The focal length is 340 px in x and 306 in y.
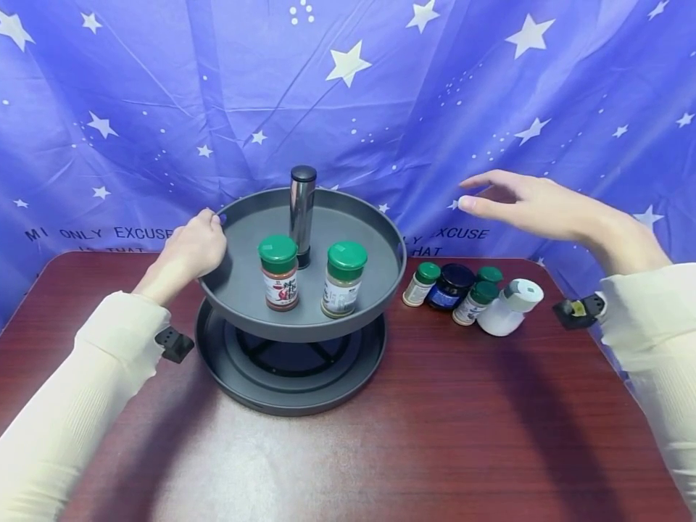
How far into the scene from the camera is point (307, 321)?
366 millimetres

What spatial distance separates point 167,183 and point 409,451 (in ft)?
1.83

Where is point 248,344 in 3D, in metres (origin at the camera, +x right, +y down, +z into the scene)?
(-0.161, 0.151, 0.536)

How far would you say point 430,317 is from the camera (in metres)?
0.65

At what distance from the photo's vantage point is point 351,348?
0.56m

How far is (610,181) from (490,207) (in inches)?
16.46

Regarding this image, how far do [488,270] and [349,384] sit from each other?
30.6 centimetres

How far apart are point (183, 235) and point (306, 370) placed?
29.7cm

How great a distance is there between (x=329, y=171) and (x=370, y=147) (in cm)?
6.7

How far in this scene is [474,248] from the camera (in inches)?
28.81

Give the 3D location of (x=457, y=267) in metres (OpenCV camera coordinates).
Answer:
(0.179, 0.012, 0.607)

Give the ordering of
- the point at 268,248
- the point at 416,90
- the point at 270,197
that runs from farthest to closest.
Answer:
1. the point at 270,197
2. the point at 416,90
3. the point at 268,248

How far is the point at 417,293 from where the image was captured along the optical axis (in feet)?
2.02

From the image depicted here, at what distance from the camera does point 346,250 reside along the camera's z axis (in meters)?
0.32

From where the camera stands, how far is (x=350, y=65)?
1.274 ft

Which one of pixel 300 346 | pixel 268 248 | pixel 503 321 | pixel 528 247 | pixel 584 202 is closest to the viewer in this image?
pixel 268 248

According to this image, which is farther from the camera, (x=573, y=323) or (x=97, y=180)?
(x=97, y=180)

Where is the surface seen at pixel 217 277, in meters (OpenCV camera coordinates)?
(-0.160, 0.022, 0.400)

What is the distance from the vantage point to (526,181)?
14.82 inches

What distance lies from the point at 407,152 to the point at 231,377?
465mm

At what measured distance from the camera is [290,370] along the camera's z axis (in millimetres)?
510

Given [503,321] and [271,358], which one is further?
[503,321]
